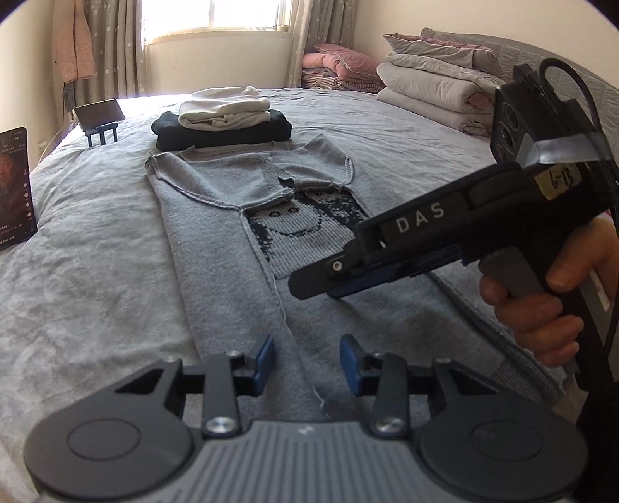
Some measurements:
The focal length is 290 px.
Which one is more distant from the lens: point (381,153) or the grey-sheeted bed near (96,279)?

point (381,153)

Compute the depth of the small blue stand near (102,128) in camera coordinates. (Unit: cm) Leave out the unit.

51.7

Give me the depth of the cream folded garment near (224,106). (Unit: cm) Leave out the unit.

46.2

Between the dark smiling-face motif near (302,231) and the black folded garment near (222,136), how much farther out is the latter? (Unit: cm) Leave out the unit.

19.9

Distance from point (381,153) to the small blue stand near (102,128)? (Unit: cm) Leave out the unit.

66.6

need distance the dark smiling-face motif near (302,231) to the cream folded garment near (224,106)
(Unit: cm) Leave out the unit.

35.6

